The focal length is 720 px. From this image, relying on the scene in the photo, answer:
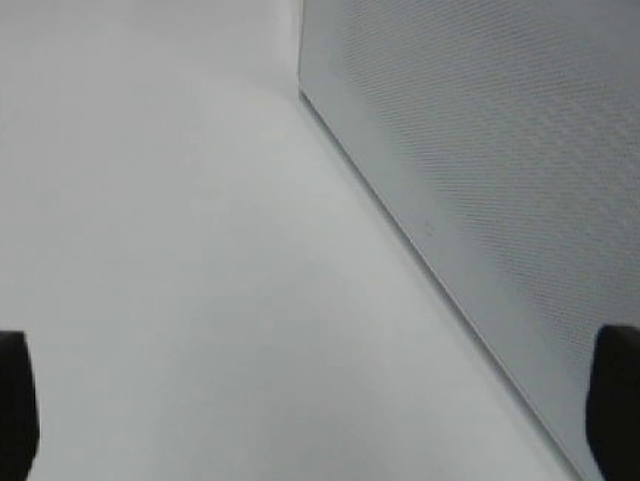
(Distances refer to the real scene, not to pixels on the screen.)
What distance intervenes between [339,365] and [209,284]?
8.4 centimetres

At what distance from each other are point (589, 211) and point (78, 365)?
0.815 feet

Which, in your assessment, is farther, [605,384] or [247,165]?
[247,165]

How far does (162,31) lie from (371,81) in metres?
0.204

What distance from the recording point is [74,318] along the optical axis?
380 mm

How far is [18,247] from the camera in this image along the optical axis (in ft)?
1.325

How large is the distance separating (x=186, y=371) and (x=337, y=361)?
0.077m

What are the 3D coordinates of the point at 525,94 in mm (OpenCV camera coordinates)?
(85, -60, 298)

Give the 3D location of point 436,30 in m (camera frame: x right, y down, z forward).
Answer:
(0.055, -0.099, 0.336)

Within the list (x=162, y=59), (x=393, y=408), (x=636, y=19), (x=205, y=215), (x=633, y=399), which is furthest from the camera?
(x=162, y=59)

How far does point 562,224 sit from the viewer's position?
0.304 m

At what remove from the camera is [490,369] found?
38.3 cm

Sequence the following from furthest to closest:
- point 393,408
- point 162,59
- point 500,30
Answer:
point 162,59 → point 393,408 → point 500,30

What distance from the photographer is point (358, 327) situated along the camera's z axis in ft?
1.282

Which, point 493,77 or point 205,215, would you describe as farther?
point 205,215

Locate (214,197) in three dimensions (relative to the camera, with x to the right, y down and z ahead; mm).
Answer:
(-64, -26, 439)

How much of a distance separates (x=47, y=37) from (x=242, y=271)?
0.251 meters

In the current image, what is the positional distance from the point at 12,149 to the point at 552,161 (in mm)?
324

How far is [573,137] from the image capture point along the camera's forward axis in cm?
28.2

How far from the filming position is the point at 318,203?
0.442 m

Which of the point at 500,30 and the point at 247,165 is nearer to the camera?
the point at 500,30

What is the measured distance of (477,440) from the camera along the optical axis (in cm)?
35.8

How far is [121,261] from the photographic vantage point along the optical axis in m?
0.404
